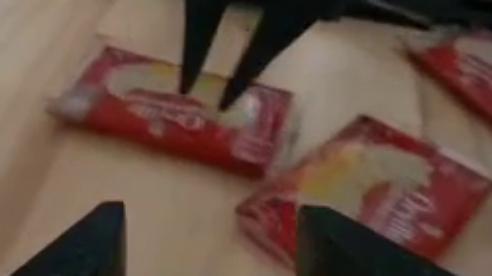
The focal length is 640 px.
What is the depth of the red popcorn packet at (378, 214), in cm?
40.1
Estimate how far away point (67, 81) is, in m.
0.516
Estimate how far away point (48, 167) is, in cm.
43.2
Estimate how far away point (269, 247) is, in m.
0.381
